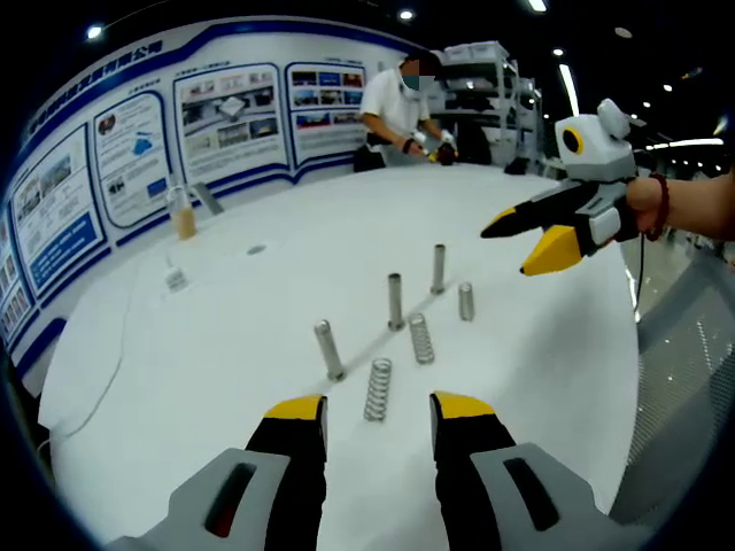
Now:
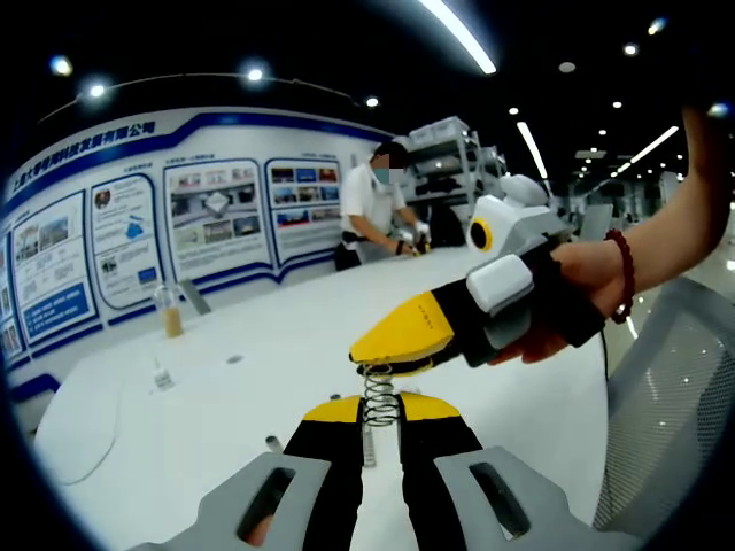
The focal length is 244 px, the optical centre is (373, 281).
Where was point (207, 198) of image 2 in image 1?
[221, 103]
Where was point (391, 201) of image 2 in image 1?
[418, 109]
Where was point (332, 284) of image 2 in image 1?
[354, 183]
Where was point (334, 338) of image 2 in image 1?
[366, 230]
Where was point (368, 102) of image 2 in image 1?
[401, 15]
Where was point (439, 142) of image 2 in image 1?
[476, 62]
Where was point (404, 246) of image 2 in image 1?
[431, 156]
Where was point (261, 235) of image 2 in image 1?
[278, 137]
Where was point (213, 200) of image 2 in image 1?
[227, 104]
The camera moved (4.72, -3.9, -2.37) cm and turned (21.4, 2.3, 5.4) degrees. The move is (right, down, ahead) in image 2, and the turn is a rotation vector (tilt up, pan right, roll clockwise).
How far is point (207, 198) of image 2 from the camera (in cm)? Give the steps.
In image 1: (221, 103)
Lens distortion: too large to triangulate
Depth ≈ 167.7 cm
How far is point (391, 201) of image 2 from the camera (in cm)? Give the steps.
In image 1: (418, 109)
Lens distortion: too large to triangulate
Depth ≈ 167.7 cm
